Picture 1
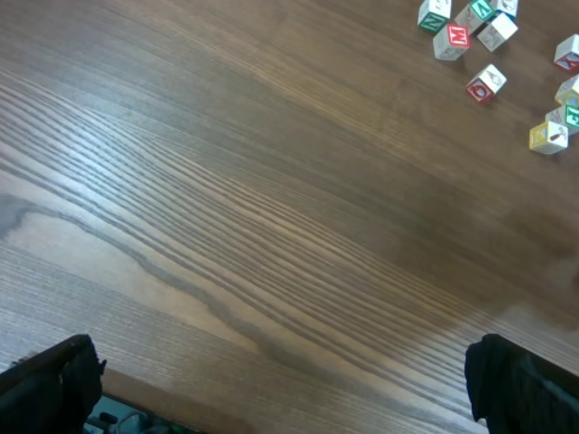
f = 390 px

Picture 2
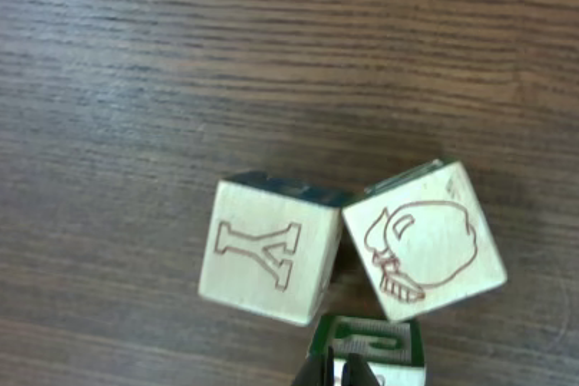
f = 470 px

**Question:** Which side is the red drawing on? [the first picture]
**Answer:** Right.

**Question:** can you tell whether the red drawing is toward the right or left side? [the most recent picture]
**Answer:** Right.

